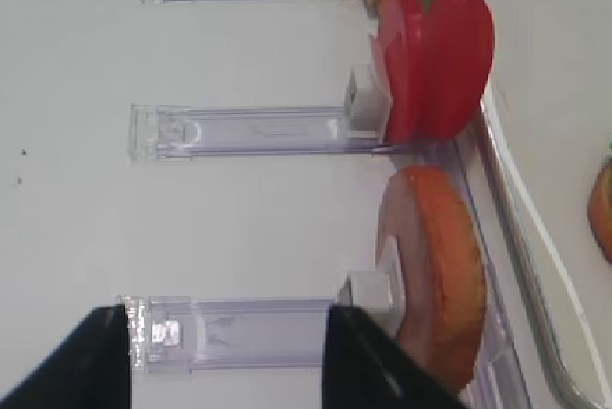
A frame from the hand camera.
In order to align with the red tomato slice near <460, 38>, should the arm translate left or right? right
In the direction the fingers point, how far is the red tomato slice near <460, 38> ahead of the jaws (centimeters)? 23.4 cm
